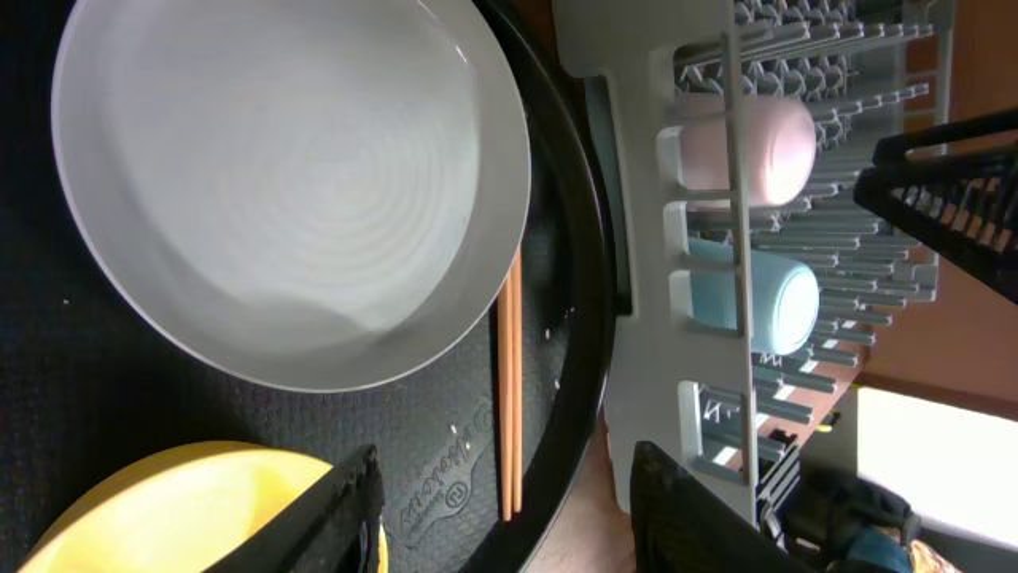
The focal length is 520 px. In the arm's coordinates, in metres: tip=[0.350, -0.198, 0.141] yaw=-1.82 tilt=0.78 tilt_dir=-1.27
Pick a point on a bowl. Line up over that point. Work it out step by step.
Bowl: pixel (174, 508)
Going straight down, the gripper lands at: (270, 343)
Gap right in the picture: about -0.037 m
Gap up in the picture: about -0.058 m
Picture right, in the arm's axes = (cos(yaw), sin(yaw)) = (cos(-1.82), sin(-1.82)) = (-0.247, -0.969)
Picture up, in the arm's axes = (-sin(yaw), cos(yaw)) = (0.969, -0.247)
Move = gap right * picture right + gap up * picture up = -0.037 * (-0.247, -0.969) + (-0.058) * (0.969, -0.247) = (-0.047, 0.050) m
New position = tip + move = (0.350, -0.198) + (-0.047, 0.050) = (0.303, -0.148) m
Length of the move = sqrt((-0.047)^2 + 0.050^2) = 0.069 m
Lined up already (within 0.02 m)? 0.069 >= 0.02, so no
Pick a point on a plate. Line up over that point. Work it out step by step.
Plate: pixel (288, 175)
Going straight down, the gripper lands at: (270, 343)
Gap right in the picture: about 0.008 m
Gap up in the picture: about 0.068 m
Picture right, in the arm's axes = (cos(yaw), sin(yaw)) = (cos(-1.82), sin(-1.82)) = (-0.247, -0.969)
Picture up, in the arm's axes = (-sin(yaw), cos(yaw)) = (0.969, -0.247)
Move = gap right * picture right + gap up * picture up = 0.008 * (-0.247, -0.969) + 0.068 * (0.969, -0.247) = (0.064, -0.025) m
New position = tip + move = (0.350, -0.198) + (0.064, -0.025) = (0.414, -0.223) m
Length of the move = sqrt(0.064^2 + (-0.025)^2) = 0.069 m
Lined up already (within 0.02 m)? 0.069 >= 0.02, so no
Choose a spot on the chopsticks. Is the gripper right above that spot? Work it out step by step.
Chopsticks: pixel (509, 398)
Going straight down, the gripper lands at: (270, 343)
Gap right in the picture: about 0.128 m
Gap up in the picture: about -0.047 m
Picture right, in the arm's axes = (cos(yaw), sin(yaw)) = (cos(-1.82), sin(-1.82)) = (-0.247, -0.969)
Picture up, in the arm's axes = (-sin(yaw), cos(yaw)) = (0.969, -0.247)
Move = gap right * picture right + gap up * picture up = 0.128 * (-0.247, -0.969) + (-0.047) * (0.969, -0.247) = (-0.077, -0.112) m
New position = tip + move = (0.350, -0.198) + (-0.077, -0.112) = (0.273, -0.310) m
Length of the move = sqrt((-0.077)^2 + (-0.112)^2) = 0.136 m
Lined up (within 0.02 m)? 0.136 >= 0.02, so no
